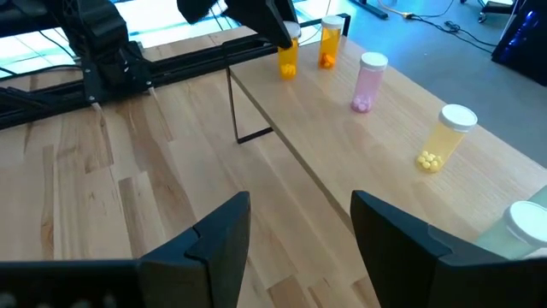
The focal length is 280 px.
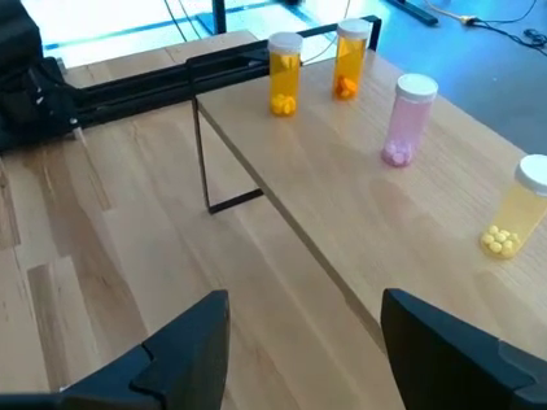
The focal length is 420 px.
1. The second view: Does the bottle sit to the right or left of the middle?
right
